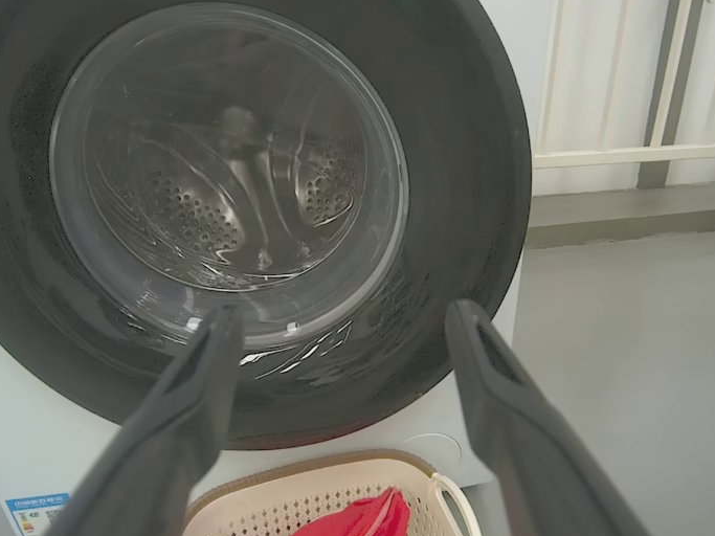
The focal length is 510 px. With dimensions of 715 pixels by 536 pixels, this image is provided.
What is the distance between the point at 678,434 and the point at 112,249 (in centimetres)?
88.2

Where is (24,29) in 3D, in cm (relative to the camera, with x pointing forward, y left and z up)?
(37.5, 24.7, 17.7)

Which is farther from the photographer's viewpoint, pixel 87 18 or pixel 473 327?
pixel 87 18

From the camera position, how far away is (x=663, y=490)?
0.726 metres

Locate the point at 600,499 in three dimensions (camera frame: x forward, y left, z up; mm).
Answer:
(60, -29, -28)

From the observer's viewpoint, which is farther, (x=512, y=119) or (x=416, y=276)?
(x=416, y=276)

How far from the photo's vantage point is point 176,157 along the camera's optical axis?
1.621ft

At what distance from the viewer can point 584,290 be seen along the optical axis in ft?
4.214

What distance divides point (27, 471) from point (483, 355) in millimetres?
644

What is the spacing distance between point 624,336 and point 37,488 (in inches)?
42.40

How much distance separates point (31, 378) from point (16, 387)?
0.065 feet

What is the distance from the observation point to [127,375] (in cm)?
49.5

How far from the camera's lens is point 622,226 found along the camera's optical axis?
1.570m

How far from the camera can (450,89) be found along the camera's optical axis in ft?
1.407

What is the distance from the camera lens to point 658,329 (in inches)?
43.76

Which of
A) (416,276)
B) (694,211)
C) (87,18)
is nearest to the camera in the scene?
(87,18)

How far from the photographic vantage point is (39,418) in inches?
21.04

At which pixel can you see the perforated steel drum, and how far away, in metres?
(217, 209), 0.527 metres
